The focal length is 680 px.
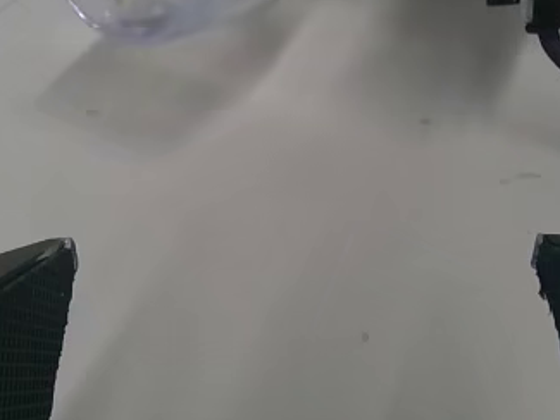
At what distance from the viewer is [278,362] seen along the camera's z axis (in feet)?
0.559

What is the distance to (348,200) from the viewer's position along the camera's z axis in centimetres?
20.7

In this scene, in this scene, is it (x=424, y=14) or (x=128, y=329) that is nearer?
(x=128, y=329)

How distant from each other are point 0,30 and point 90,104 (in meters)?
0.066

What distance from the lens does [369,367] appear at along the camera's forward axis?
6.62 inches

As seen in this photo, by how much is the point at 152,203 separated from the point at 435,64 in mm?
117

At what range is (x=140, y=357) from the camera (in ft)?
0.561

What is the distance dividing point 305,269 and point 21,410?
4.63 inches

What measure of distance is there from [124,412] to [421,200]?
0.342 ft

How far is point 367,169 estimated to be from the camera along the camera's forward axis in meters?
0.215

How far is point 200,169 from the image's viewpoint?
0.217 metres

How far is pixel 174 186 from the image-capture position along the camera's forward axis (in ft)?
0.695

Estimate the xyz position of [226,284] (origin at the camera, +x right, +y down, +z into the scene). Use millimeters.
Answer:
(-15, 20, 186)

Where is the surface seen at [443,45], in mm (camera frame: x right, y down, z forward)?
(61, -62, 258)

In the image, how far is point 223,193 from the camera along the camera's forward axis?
210 millimetres

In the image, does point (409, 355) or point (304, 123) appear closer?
point (409, 355)

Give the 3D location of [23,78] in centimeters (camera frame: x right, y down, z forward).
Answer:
(-9.6, -4.9, 25.0)

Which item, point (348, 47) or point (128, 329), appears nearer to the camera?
point (128, 329)

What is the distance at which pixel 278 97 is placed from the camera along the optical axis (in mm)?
240

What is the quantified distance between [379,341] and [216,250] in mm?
53

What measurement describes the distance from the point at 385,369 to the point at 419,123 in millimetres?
94
